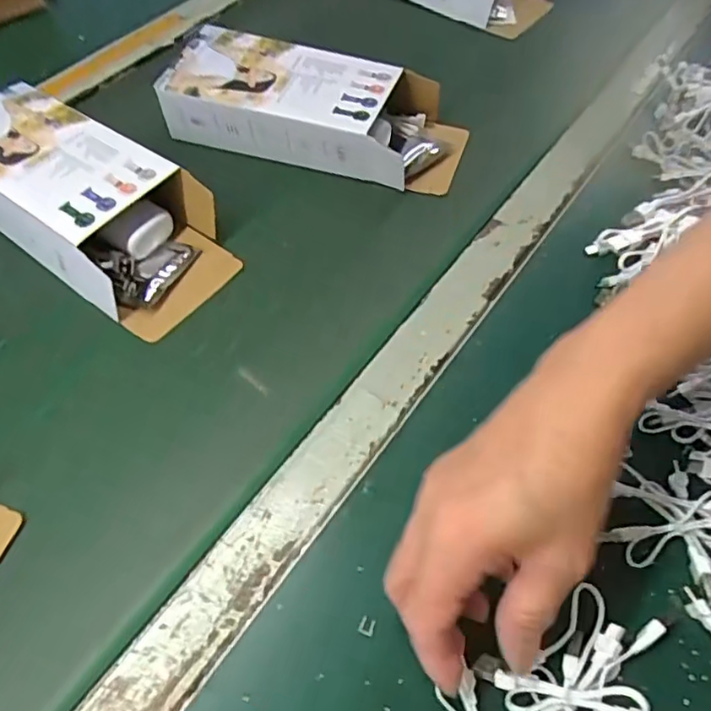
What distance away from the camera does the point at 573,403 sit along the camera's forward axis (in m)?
0.236

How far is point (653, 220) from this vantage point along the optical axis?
439 mm

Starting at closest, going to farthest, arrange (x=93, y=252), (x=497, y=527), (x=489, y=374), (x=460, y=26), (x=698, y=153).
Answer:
(x=497, y=527) → (x=489, y=374) → (x=93, y=252) → (x=698, y=153) → (x=460, y=26)

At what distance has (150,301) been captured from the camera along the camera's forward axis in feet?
1.404

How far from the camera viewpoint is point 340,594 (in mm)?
309

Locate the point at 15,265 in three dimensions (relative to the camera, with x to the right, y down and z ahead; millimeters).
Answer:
(-253, -67, 444)

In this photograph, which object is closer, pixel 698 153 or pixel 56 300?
pixel 56 300

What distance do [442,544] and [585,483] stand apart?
6.0 cm

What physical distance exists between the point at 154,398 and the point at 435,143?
1.050 feet

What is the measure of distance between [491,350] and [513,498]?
17.9cm

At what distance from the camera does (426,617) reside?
9.57 inches

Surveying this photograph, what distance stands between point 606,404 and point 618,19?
639 mm

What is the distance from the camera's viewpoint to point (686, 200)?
441mm

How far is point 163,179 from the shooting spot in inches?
17.17

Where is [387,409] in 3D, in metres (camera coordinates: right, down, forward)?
(0.020, 0.034, 0.378)

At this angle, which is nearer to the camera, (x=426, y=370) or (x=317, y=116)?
(x=426, y=370)

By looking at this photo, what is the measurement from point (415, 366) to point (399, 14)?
19.45 inches

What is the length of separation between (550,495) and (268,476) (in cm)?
17.9

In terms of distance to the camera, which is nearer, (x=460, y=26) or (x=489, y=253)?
(x=489, y=253)

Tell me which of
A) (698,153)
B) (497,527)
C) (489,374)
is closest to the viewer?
(497,527)

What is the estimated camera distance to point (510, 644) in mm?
250

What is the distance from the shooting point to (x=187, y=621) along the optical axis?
30.8 cm

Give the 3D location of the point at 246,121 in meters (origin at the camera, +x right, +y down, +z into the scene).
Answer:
(-0.090, -0.192, 0.491)
